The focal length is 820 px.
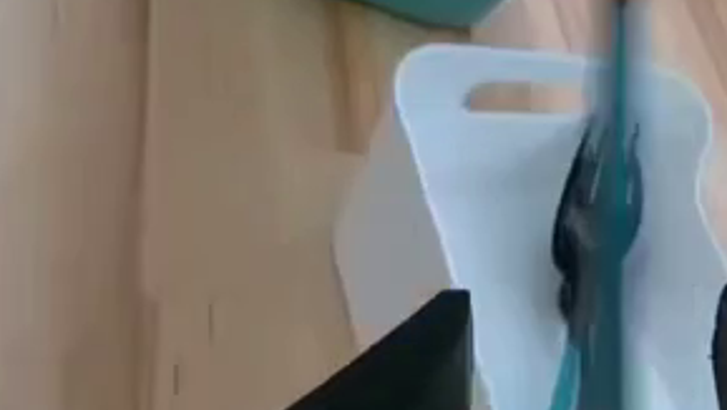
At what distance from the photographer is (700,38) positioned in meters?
0.476

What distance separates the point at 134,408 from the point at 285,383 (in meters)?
0.045

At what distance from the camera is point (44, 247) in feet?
0.891

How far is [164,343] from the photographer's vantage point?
0.877 feet

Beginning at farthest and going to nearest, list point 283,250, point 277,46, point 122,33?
point 277,46, point 122,33, point 283,250

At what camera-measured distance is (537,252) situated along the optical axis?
0.332 meters

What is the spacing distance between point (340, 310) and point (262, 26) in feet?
0.425

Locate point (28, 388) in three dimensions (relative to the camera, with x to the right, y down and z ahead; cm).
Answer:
(-9.0, 5.0, 24.8)

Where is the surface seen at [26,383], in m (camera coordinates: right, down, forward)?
(-0.091, 0.049, 0.249)

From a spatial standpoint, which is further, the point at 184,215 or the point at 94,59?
the point at 94,59

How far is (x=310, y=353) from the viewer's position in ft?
0.923

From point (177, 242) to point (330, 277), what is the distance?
0.052 metres

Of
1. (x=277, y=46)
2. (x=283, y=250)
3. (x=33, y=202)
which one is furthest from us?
(x=277, y=46)

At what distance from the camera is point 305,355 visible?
28.0cm

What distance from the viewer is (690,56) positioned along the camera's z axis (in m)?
0.462

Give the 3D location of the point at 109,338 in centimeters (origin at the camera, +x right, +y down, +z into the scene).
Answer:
(-7.3, 3.9, 26.3)

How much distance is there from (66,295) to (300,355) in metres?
0.072

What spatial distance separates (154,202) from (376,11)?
0.146 metres

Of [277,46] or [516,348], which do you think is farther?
[277,46]

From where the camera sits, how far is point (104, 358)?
0.259 meters

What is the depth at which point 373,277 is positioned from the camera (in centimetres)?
26.9

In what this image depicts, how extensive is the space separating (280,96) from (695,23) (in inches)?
11.40
